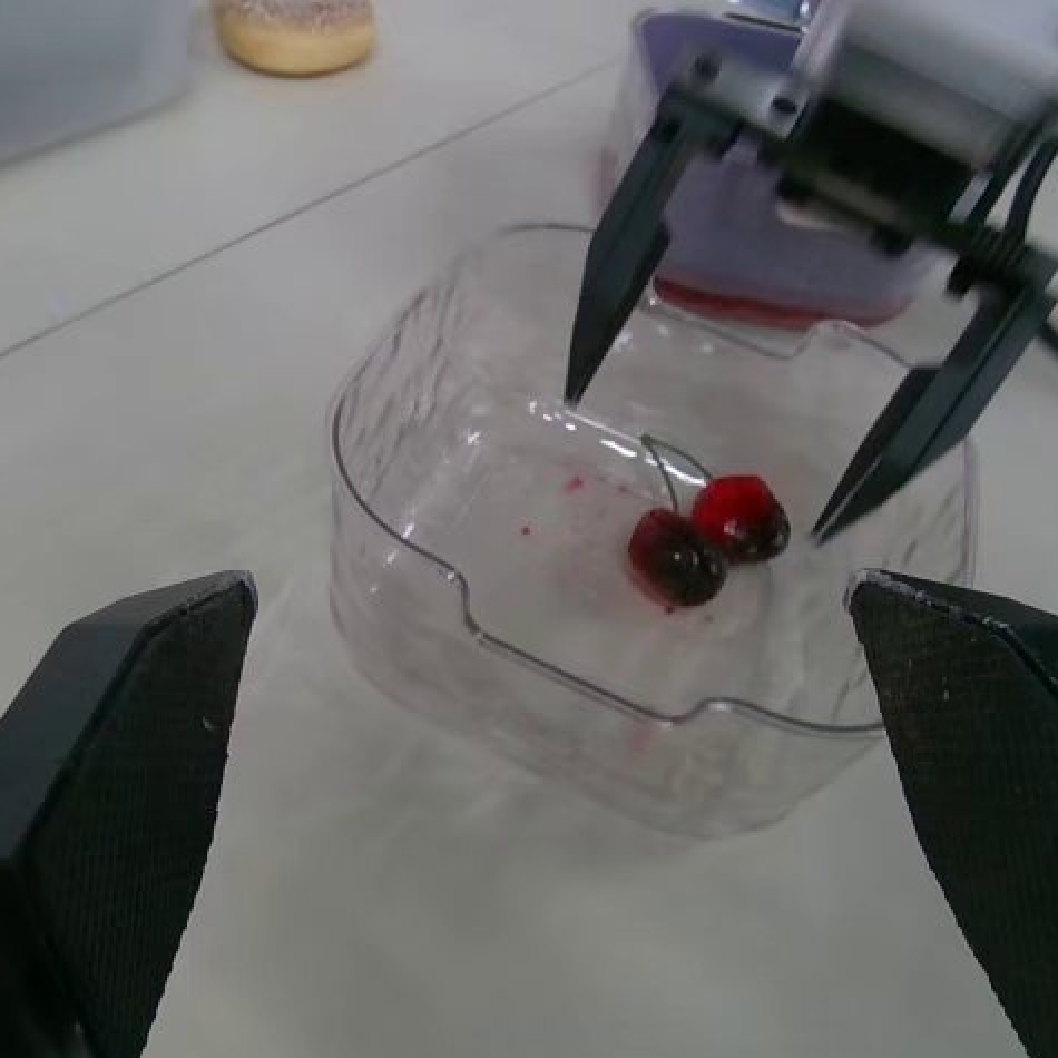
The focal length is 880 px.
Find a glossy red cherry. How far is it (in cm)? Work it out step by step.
Position in the image: (678, 566)
Endpoints: (638, 524), (710, 600)
Size in pixels = √((710 - 638)² + (600 - 524)²) = 105 px
True size ≈ 3.1 cm
Distance = focal length × true size / size in pixels = 880 × 3.1 / 105 = 26.0 cm
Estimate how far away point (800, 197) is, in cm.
19.8
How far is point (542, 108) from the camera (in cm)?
48.7
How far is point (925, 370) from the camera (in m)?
0.188
